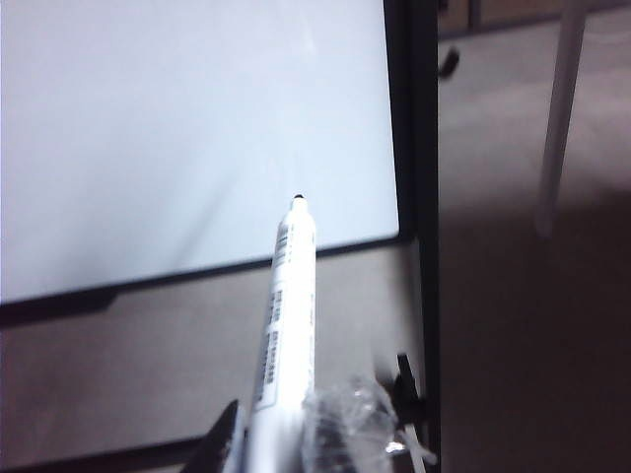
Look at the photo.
what depth is the marker pen seen at (284, 326) at
Use cm. A rough figure will do. Don't use digits.
Twelve centimetres.
Need the closer of the point at (231, 81) and the point at (98, 342) to the camera.
The point at (231, 81).
Let me know the depth of the point at (551, 251). Use cm. A rough figure will do. Don't use digits.
One hundred thirty-nine centimetres.
What's the depth to the point at (370, 326) (cm)? A rough figure will do. Don't use digits.
One hundred twenty-eight centimetres.
